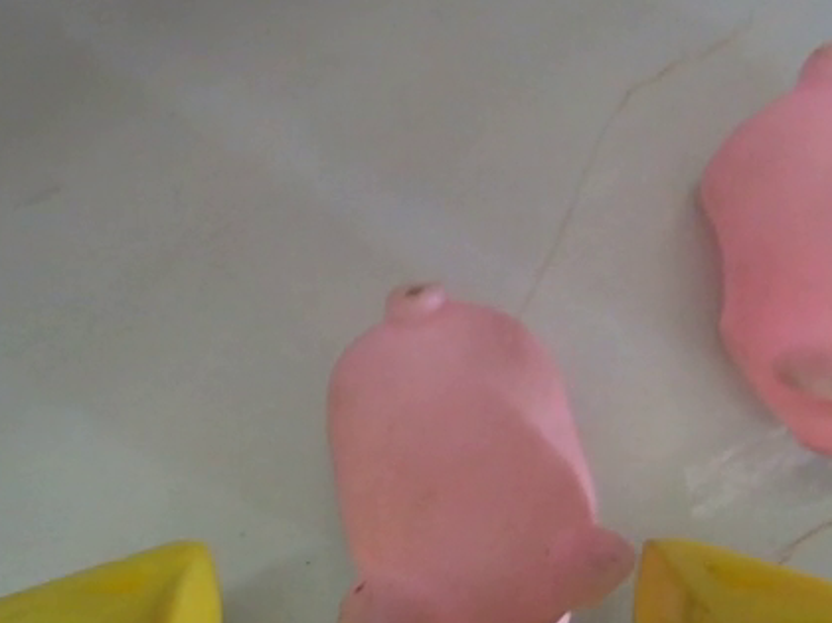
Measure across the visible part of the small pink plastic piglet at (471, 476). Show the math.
Real size ≈ 3.0 cm
Edge pixels: (337, 485), (588, 470)
Size in pixels = √((588 - 337)² + (485 - 470)²) = 251 px
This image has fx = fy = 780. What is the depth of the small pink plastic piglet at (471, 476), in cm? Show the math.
Depth = focal length × real size / size in pixels = 780 × 3.0 / 251 = 9.3 cm
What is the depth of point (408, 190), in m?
0.108
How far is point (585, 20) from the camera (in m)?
0.106
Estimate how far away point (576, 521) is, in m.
0.088
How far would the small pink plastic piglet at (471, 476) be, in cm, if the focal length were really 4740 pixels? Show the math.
Depth = focal length × real size / size in pixels = 4740 × 3.0 / 251 = 56.7 cm
